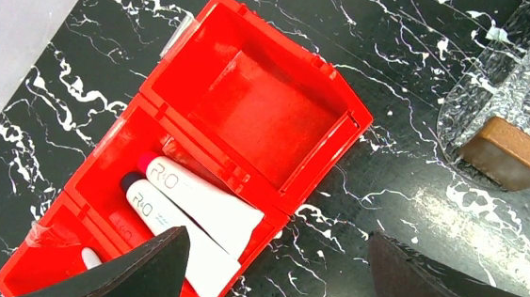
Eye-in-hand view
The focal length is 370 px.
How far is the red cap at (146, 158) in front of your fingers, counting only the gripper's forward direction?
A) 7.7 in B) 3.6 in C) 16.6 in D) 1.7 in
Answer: A
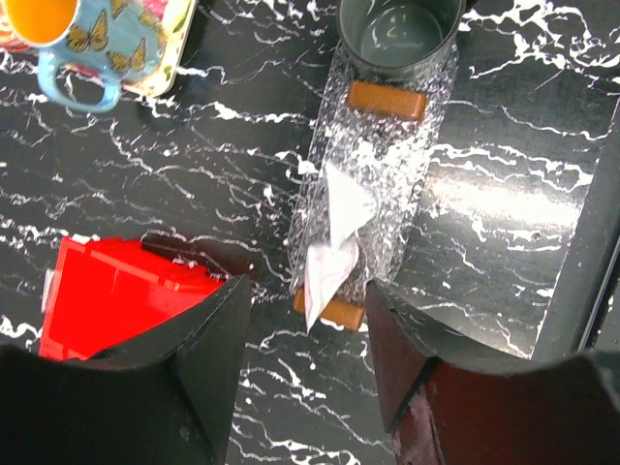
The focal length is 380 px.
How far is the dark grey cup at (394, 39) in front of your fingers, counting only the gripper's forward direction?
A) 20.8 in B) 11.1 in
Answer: B
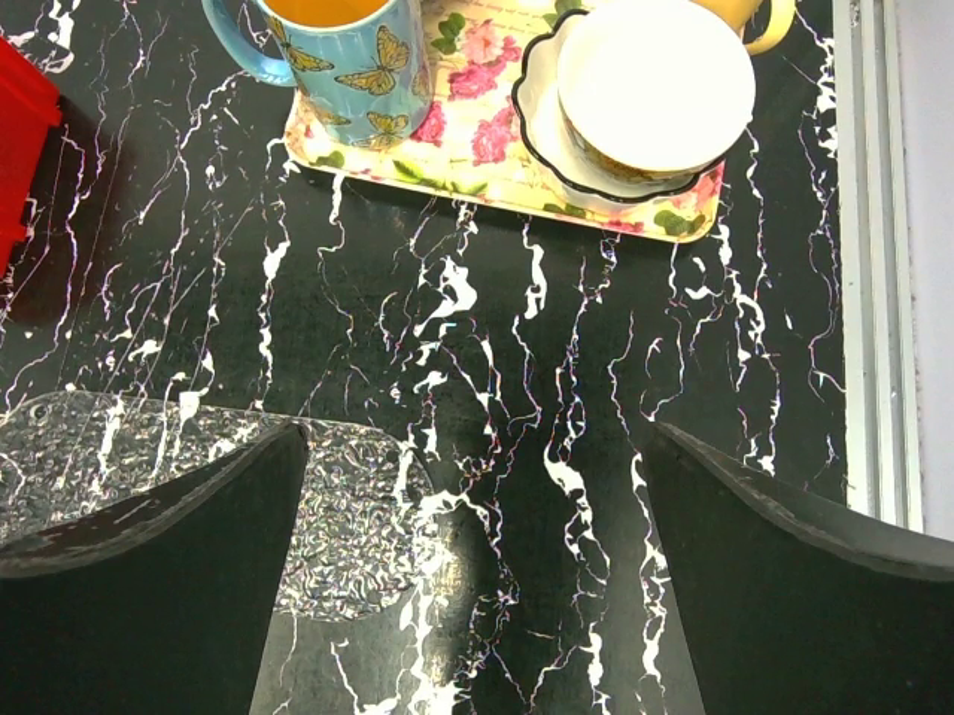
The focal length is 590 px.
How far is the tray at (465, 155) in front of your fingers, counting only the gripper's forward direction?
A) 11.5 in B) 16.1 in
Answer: A
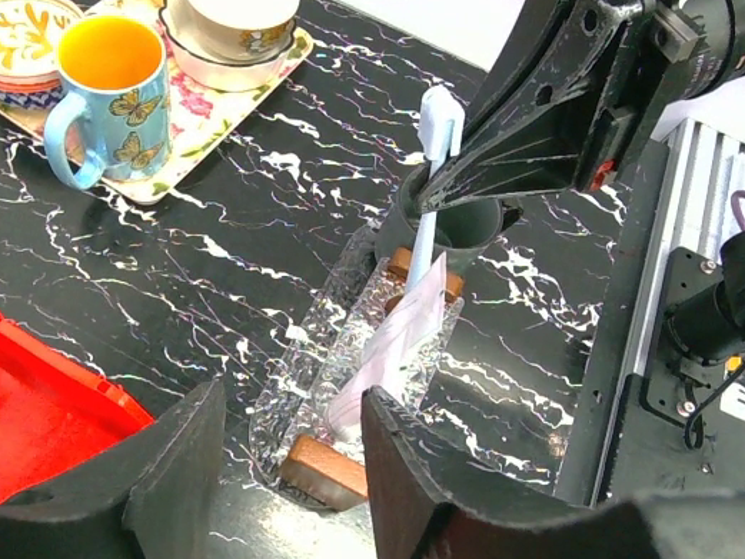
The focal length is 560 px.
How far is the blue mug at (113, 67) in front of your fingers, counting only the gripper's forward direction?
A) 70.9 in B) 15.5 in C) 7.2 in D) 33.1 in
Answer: B
